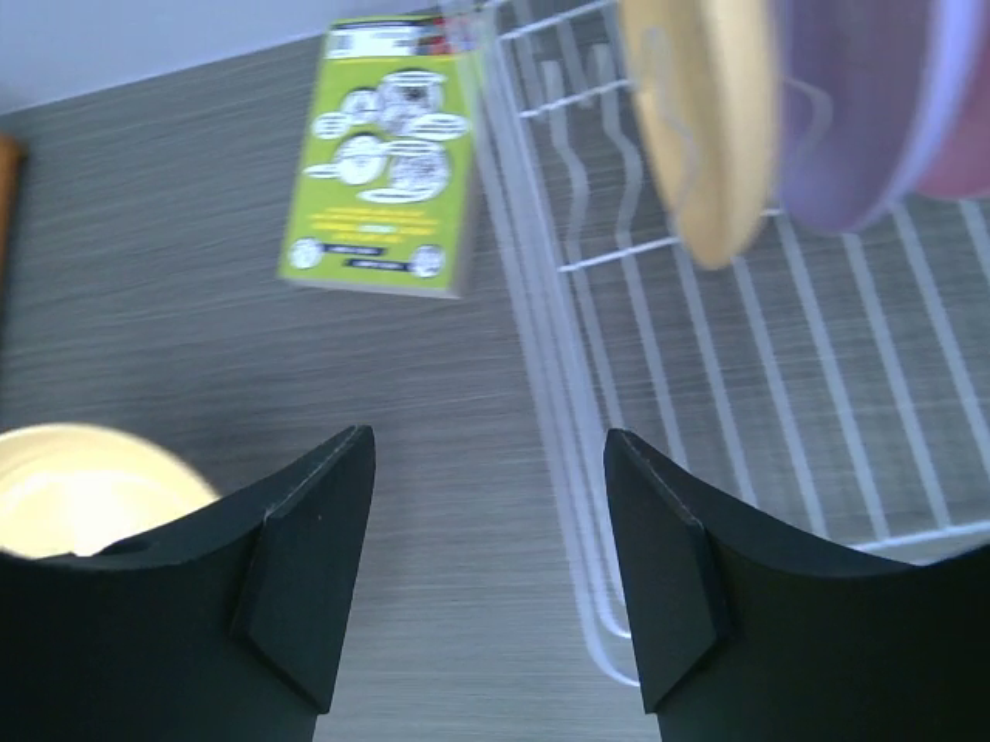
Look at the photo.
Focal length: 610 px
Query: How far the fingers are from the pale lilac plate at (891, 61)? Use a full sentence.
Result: Right now, the pale lilac plate at (891, 61) is 22.5 centimeters from the gripper tips.
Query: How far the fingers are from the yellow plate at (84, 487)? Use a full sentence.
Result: The distance separating the yellow plate at (84, 487) from the fingertips is 29.6 centimeters.
